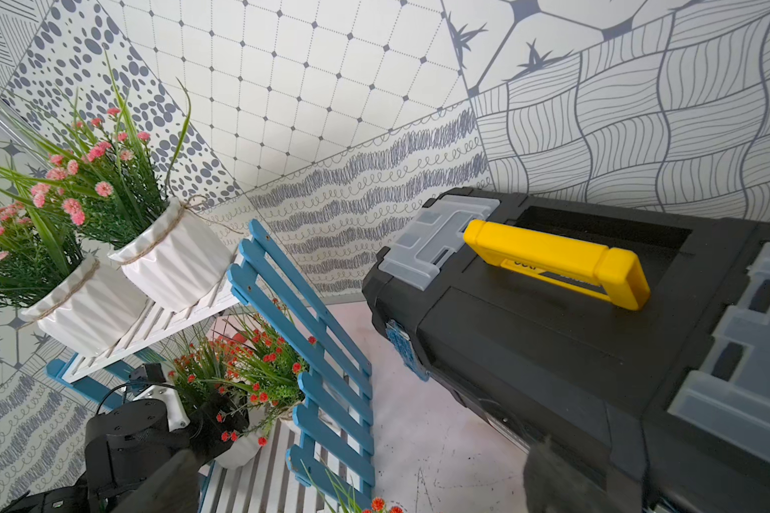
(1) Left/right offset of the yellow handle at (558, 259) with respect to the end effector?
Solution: right 135 millimetres
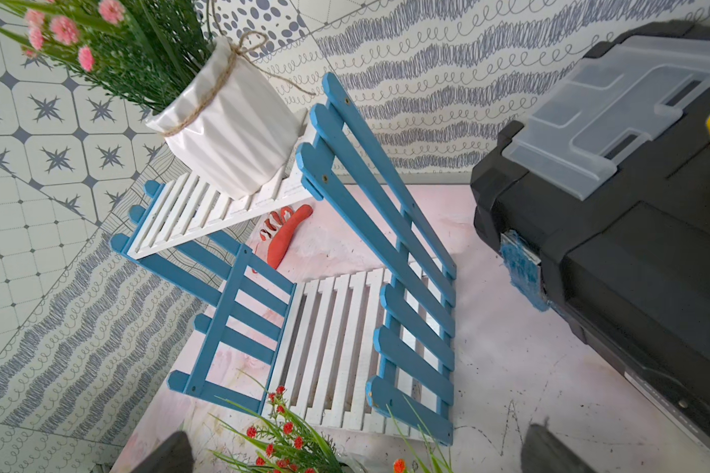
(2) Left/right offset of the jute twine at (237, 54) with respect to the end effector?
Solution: left 86 millimetres
